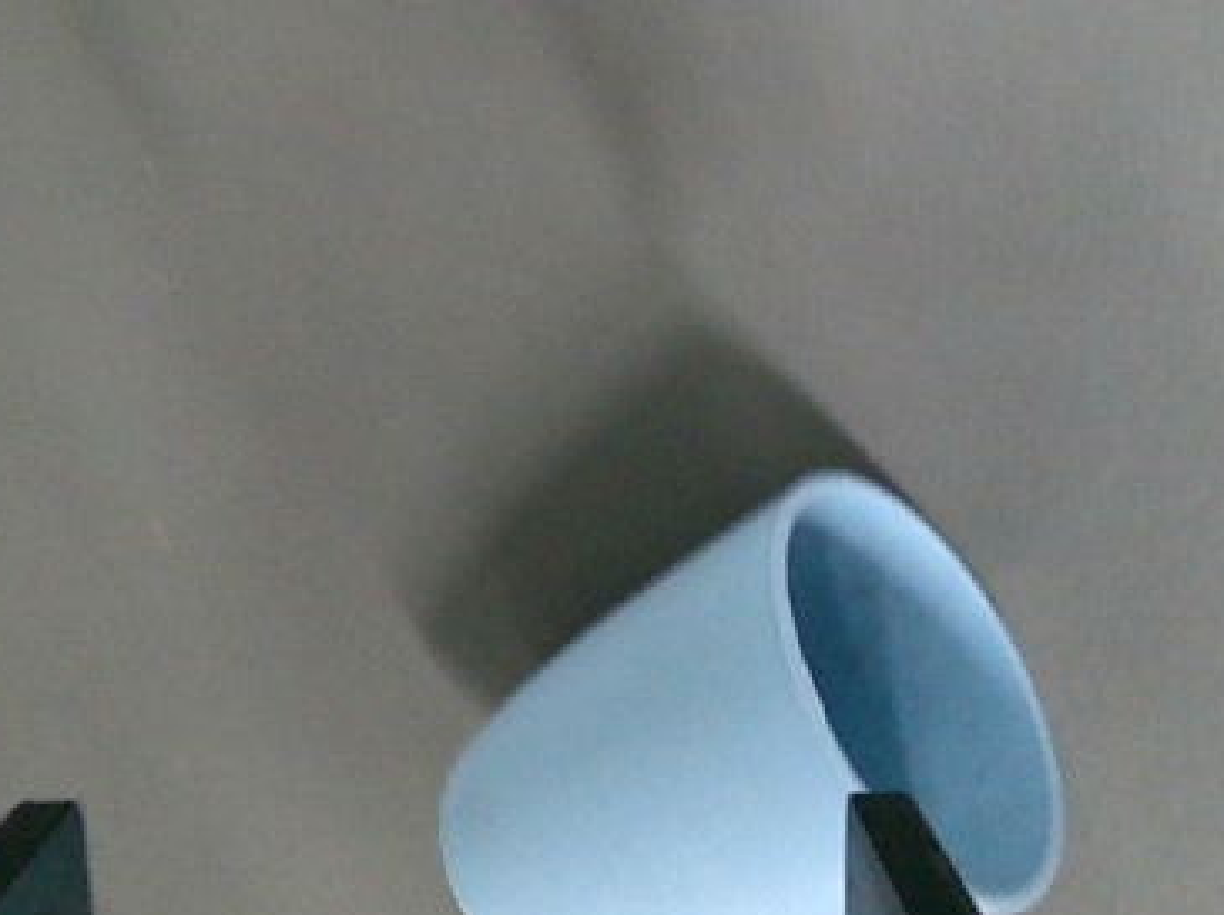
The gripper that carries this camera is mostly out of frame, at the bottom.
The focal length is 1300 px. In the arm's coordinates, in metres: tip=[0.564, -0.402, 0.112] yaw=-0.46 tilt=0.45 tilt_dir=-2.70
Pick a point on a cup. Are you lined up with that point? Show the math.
Cup: at (719, 749)
Spot straight below the gripper: (663, 467)
Offset right in the image ≈ 0.023 m
Offset up in the image ≈ -0.014 m
Image right, in the arm's axes = (cos(yaw), sin(yaw)) = (cos(-0.46), sin(-0.46)) = (0.896, -0.444)
Image up, in the arm's axes = (-sin(yaw), cos(yaw)) = (0.444, 0.896)
Move = offset right × image right + offset up × image up = 0.023 × (0.896, -0.444) + (-0.014) × (0.444, 0.896) = (0.014, -0.023) m
Goal = tip + move = (0.564, -0.402) + (0.014, -0.023) = (0.578, -0.425) m
Distance to move = √(0.014² + (-0.023)²) = 0.027 m
Lined up (within 0.02 m)? 0.027 ≥ 0.02, so no
